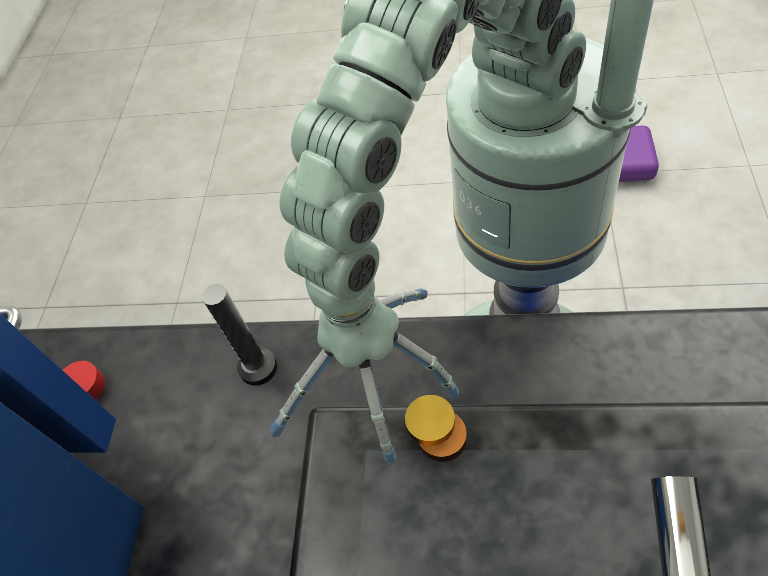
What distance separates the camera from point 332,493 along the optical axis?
0.961 m

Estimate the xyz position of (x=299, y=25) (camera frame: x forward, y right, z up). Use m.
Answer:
(3.241, -0.400, 1.243)

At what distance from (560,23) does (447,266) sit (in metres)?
1.459

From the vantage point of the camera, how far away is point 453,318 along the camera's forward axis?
3.744 feet

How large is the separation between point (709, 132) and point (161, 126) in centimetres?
220.2

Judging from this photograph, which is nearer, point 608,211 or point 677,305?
point 608,211

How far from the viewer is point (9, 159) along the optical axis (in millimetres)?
2963

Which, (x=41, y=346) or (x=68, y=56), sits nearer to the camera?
(x=41, y=346)

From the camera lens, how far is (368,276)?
686 millimetres

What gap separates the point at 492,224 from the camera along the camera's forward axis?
115.0cm

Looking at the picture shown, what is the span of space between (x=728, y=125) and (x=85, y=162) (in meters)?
2.553

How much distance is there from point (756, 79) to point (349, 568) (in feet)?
8.407

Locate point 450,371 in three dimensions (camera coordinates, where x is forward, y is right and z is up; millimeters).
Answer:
(1084, 105, -132)

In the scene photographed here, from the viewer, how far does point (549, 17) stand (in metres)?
0.865

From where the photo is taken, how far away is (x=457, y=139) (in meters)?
1.074

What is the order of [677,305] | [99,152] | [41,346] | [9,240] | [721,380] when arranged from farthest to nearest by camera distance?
[99,152] > [9,240] > [677,305] > [41,346] > [721,380]

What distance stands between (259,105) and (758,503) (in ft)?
8.318

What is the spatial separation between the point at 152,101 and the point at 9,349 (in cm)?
256.5

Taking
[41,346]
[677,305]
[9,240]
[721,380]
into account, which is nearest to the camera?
[721,380]

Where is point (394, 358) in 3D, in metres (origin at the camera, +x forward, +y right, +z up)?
(1.111, 0.017, -0.114)

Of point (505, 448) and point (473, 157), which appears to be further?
point (473, 157)

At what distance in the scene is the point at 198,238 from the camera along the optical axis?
8.376 ft

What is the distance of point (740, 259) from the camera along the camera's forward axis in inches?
86.15
